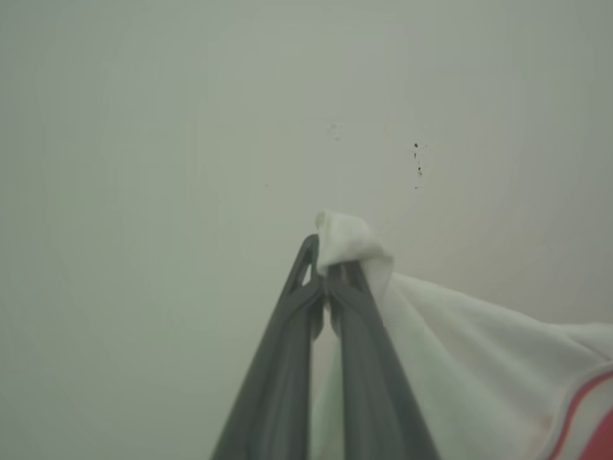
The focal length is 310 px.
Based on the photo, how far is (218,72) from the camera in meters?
0.443

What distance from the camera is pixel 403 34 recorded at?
1.479ft

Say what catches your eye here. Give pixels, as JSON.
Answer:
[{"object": "white sleeve", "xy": [482, 358]}, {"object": "plain pale wall", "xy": [124, 160]}]

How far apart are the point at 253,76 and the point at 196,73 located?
7.9 cm

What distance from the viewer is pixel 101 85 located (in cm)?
44.5

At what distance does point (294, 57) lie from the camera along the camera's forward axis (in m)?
0.444

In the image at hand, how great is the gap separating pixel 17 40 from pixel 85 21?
0.101 meters

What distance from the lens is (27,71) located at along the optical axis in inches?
17.53

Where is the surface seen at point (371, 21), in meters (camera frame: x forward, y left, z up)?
(0.453, -0.098, 0.319)

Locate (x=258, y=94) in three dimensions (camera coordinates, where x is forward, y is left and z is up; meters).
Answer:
(0.447, 0.069, 0.193)

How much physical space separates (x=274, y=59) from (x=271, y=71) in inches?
0.71

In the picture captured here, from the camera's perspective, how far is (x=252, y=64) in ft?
1.454

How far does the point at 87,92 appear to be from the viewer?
0.442 metres

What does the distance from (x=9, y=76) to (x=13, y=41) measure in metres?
0.051

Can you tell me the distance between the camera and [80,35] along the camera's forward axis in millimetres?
446
